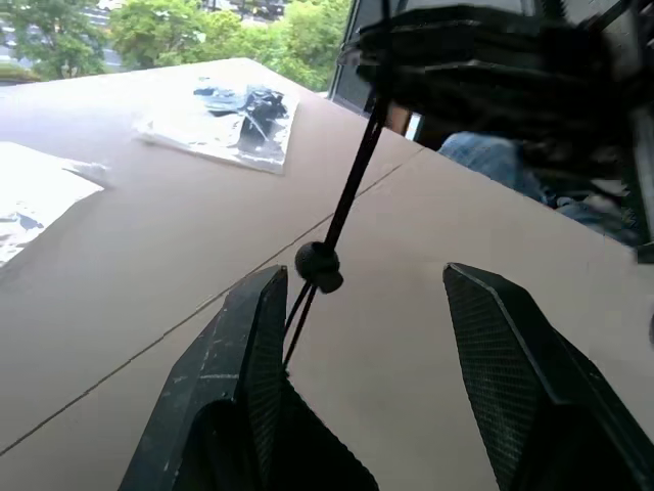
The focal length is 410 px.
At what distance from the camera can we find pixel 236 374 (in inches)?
2.45

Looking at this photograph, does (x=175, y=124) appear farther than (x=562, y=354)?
Yes

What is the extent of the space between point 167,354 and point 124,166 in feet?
0.762

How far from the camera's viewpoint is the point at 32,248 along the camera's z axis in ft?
0.975

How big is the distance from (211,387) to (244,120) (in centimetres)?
54.2

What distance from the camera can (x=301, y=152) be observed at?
0.542 metres

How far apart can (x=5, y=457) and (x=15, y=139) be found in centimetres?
31.1

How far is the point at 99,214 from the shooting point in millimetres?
345

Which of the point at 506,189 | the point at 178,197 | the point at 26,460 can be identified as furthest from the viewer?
the point at 506,189

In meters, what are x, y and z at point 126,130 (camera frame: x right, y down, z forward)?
(-0.232, -0.135, 0.460)

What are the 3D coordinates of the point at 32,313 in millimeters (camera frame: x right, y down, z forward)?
(-193, 43, 259)

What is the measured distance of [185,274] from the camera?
1.057 feet

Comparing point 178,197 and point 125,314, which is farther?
point 178,197

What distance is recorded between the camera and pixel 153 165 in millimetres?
426

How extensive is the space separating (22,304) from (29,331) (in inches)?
0.98

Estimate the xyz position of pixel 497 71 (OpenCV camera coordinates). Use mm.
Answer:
(43, -45, 101)

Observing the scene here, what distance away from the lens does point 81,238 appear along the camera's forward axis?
319mm

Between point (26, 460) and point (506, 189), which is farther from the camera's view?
point (506, 189)

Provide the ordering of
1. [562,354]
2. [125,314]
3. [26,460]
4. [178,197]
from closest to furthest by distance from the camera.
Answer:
[562,354] < [26,460] < [125,314] < [178,197]

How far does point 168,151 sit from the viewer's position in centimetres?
45.2

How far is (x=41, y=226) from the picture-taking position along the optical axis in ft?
1.008

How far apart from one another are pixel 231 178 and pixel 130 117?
0.159m

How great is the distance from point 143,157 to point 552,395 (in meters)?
0.454
